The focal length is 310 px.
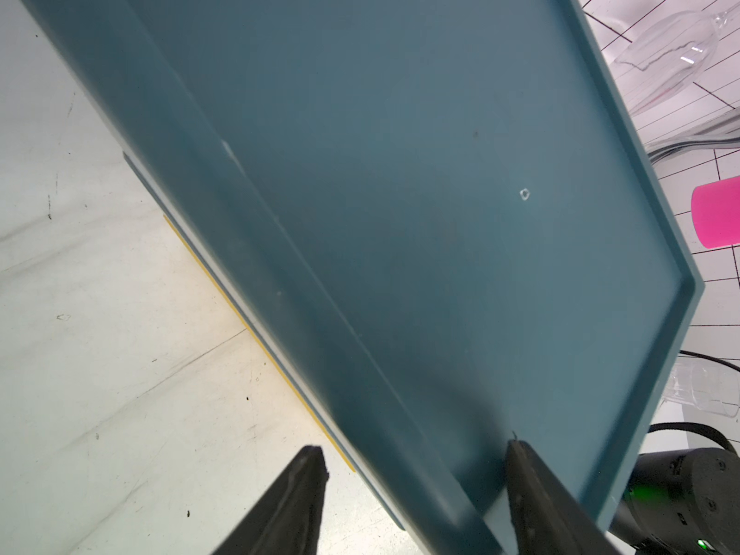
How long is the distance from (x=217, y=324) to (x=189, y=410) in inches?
2.40

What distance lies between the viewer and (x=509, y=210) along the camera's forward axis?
0.110m

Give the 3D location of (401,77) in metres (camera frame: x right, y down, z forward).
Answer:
(0.010, -0.059, 0.097)

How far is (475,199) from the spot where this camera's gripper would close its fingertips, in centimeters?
8.1

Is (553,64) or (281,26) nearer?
(281,26)

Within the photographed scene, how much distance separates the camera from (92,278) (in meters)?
0.239

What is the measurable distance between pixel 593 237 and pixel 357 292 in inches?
4.34

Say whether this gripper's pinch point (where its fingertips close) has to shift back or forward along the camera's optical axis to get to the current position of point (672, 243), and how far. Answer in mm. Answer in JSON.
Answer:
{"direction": "forward", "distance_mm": 51}

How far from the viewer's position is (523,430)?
0.325ft

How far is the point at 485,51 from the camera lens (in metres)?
0.115

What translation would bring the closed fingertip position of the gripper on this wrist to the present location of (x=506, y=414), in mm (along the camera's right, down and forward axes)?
(34, -9, 3)

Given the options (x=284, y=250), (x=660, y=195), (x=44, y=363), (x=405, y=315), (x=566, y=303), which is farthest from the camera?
(x=44, y=363)

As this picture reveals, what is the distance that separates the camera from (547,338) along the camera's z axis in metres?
0.107

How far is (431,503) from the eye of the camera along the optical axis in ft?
0.243

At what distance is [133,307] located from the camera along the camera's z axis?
24.5 centimetres

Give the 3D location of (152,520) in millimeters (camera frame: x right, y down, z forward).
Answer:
(-150, 158, 234)

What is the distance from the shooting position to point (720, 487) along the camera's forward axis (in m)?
0.180

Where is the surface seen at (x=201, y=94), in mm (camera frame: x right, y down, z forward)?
(-36, -38, 72)

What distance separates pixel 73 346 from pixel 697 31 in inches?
22.52

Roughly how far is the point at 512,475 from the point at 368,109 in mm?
104

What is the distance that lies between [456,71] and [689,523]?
0.275 m

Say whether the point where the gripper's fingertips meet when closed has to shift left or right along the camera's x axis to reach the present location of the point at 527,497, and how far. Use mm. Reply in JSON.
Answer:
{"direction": "right", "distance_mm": 27}

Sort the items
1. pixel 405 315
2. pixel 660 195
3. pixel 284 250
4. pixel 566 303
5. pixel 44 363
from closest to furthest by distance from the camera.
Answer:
1. pixel 284 250
2. pixel 405 315
3. pixel 566 303
4. pixel 660 195
5. pixel 44 363

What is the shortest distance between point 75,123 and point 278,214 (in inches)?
10.60

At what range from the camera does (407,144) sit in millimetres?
96

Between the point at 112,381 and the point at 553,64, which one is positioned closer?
the point at 553,64

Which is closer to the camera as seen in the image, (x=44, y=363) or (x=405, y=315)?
(x=405, y=315)
